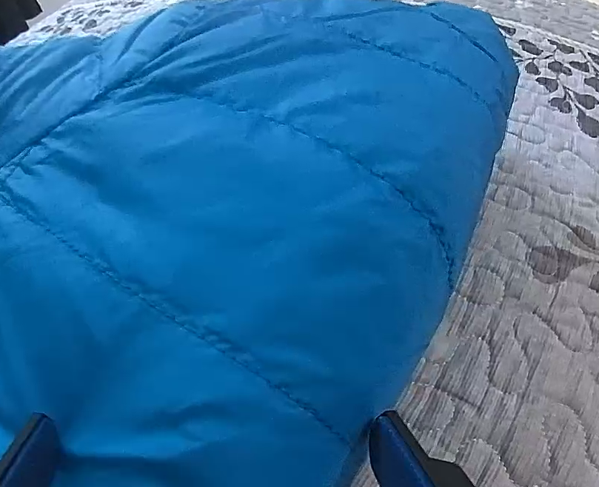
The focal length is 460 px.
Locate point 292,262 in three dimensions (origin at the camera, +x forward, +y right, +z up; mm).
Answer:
(131, -2, -5)

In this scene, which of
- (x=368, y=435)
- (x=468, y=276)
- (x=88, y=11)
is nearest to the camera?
(x=368, y=435)

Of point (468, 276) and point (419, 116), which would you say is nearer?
point (419, 116)

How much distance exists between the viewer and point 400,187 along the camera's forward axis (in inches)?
6.01

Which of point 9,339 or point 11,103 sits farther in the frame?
point 11,103

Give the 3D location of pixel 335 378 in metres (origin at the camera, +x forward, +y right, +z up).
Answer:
(0.121, 0.011, -0.037)

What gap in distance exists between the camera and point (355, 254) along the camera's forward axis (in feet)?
0.448

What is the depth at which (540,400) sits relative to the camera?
17.6 centimetres

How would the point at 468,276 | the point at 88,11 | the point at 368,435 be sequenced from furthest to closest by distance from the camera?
1. the point at 88,11
2. the point at 468,276
3. the point at 368,435

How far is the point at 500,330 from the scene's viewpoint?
0.201 meters

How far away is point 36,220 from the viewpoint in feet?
0.481

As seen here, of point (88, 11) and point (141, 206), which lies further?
point (88, 11)

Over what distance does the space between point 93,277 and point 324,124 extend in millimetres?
96

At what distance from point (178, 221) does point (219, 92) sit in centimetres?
6.4

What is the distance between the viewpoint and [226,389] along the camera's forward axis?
0.112 m

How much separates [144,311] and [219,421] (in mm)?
39

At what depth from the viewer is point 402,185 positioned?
0.153m

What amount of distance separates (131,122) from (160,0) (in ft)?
1.642

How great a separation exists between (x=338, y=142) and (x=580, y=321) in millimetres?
152

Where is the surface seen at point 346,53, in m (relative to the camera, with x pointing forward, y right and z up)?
(0.190, 0.024, 0.084)

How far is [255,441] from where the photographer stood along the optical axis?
10.8 centimetres

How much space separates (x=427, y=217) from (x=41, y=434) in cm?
13.8

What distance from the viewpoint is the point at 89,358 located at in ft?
0.386
